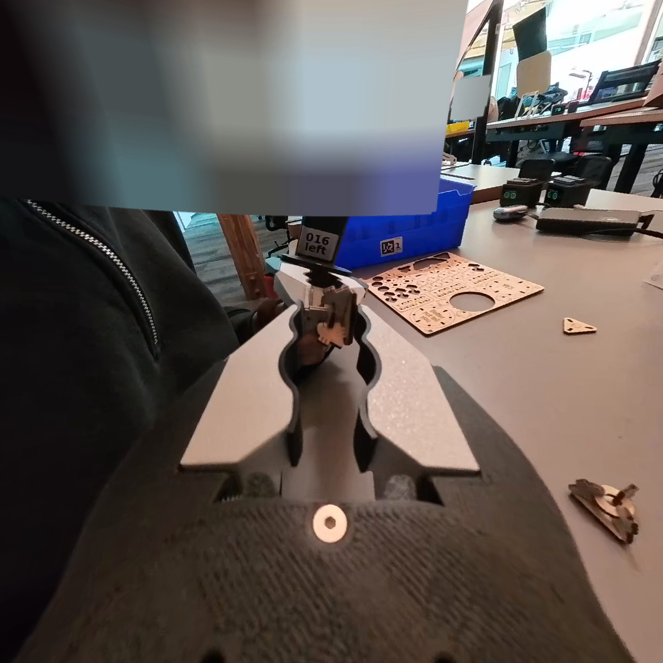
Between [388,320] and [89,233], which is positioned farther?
[388,320]

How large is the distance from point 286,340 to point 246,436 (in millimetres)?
42

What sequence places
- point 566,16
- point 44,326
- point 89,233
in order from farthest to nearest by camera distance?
point 566,16 > point 89,233 > point 44,326

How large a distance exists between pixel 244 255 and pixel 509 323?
1.863 meters

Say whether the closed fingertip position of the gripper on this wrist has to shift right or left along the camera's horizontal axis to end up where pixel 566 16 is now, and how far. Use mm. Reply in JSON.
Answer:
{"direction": "right", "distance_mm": 3673}

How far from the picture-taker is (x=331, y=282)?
0.794ft

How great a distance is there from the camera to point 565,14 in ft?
14.243

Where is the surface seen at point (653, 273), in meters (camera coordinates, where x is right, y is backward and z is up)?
(0.387, -0.334, 0.069)

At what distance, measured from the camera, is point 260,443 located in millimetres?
68

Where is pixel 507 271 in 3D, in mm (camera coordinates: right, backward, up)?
(264, -417, 89)

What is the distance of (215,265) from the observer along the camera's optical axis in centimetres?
292.3

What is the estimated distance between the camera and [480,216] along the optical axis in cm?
64.3

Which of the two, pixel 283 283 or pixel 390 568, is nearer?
pixel 390 568

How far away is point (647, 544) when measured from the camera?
0.149 metres

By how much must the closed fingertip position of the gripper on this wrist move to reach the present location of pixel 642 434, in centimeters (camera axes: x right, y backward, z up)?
(21.9, -4.4, -8.7)

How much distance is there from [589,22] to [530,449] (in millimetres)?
7349

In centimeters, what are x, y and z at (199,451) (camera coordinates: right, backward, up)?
(-3.1, -6.6, -2.8)

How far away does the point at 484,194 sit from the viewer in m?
0.748

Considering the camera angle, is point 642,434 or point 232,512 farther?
point 642,434

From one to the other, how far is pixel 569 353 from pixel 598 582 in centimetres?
19.0

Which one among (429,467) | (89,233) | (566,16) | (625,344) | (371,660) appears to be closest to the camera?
(371,660)

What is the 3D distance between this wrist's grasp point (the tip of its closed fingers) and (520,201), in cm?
71.1

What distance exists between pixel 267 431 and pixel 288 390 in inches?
0.59

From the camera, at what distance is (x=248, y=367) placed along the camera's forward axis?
0.091m

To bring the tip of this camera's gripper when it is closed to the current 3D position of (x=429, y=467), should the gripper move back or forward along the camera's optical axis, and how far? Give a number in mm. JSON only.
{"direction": "back", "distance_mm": 90}

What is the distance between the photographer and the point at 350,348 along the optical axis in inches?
12.94

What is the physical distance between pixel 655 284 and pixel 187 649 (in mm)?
508
